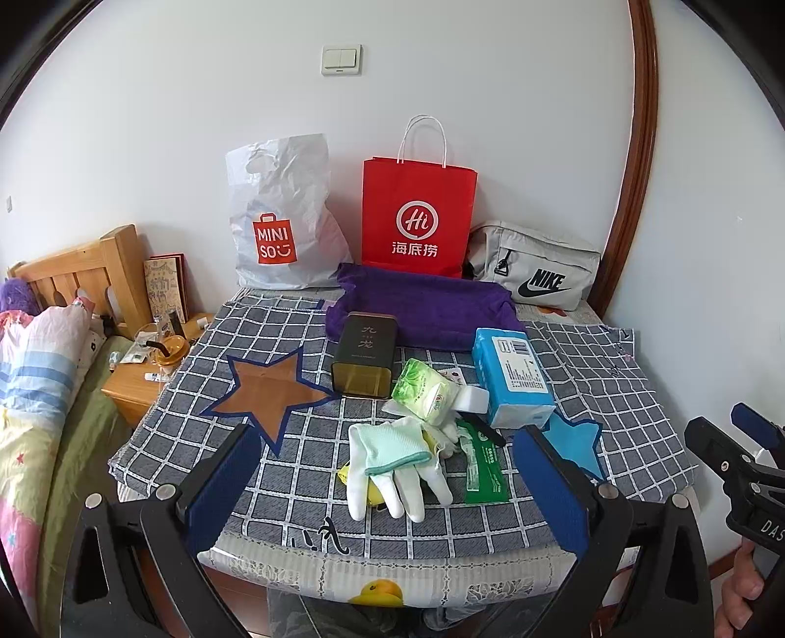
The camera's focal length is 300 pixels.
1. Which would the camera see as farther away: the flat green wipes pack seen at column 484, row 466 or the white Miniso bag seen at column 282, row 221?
white Miniso bag
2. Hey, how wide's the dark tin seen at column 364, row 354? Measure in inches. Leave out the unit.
3.0
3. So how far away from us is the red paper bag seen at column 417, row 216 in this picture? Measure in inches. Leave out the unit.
22.7
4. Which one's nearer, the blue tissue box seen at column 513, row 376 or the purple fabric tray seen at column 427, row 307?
blue tissue box
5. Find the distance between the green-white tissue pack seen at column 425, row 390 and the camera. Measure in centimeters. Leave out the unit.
34.3
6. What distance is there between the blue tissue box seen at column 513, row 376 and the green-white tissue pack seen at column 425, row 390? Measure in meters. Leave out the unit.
0.136
